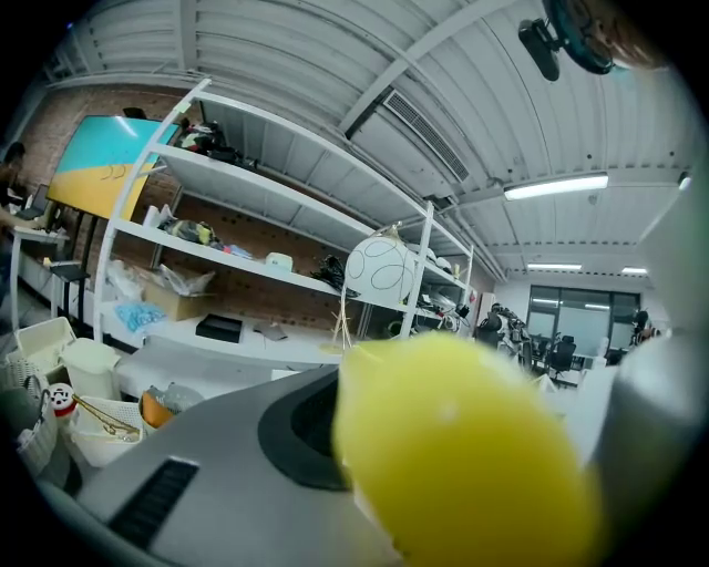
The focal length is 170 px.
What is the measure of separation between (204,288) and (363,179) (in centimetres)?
132.4

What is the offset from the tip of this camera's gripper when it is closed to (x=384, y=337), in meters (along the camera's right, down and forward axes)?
(0.269, 0.509, 1.523)

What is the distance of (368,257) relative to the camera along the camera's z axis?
10.37 inches

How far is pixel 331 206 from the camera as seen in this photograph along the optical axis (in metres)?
1.561

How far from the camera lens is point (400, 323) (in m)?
1.596

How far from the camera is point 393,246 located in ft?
0.881

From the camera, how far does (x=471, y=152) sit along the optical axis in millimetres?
1434

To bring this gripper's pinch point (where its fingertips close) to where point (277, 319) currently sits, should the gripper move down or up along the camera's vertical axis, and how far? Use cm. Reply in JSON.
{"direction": "down", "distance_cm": 28.4}

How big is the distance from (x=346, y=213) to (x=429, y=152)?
3.684 ft

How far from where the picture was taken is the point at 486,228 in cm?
275.1

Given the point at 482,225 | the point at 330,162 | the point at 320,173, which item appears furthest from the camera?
the point at 482,225

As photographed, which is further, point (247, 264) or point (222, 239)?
point (222, 239)

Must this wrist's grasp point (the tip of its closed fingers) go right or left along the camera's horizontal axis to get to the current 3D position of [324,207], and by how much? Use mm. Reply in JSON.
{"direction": "left", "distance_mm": 194}

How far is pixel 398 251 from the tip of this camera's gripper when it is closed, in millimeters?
194

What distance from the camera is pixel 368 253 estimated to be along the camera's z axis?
0.267 meters

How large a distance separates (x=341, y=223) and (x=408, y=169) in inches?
54.94

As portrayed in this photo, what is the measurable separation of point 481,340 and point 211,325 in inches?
80.41

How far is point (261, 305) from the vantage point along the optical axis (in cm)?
131.2

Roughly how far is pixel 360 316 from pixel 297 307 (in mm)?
697

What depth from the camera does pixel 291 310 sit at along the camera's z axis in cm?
145.1

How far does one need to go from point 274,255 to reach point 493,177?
2.152 metres

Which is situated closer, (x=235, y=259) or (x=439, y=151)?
(x=235, y=259)

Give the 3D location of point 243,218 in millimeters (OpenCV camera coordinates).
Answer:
(-944, -521, 1180)

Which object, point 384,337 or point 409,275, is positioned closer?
point 409,275

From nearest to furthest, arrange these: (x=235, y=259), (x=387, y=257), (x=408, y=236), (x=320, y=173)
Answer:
(x=387, y=257), (x=235, y=259), (x=320, y=173), (x=408, y=236)

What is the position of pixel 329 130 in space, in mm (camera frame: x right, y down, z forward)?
(-284, -1540, 1342)

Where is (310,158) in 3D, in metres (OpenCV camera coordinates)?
(-0.342, -0.898, 1.040)
